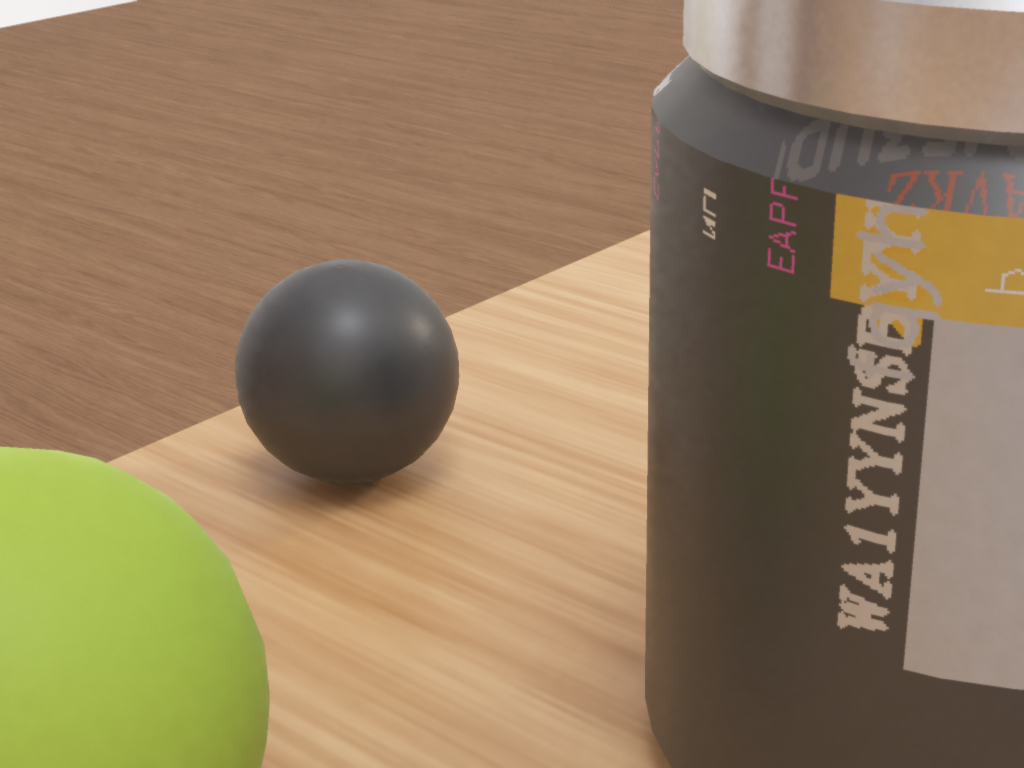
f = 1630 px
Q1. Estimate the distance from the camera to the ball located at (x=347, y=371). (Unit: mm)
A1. 271

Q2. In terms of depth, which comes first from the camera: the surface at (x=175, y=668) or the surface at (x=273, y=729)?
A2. surface at (x=175, y=668)

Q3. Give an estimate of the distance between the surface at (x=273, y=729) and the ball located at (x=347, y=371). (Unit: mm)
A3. 67

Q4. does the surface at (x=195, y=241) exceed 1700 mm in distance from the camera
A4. yes

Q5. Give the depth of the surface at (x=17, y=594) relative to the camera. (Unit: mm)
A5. 160

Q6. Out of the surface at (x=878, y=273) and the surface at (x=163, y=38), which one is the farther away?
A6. surface at (x=163, y=38)

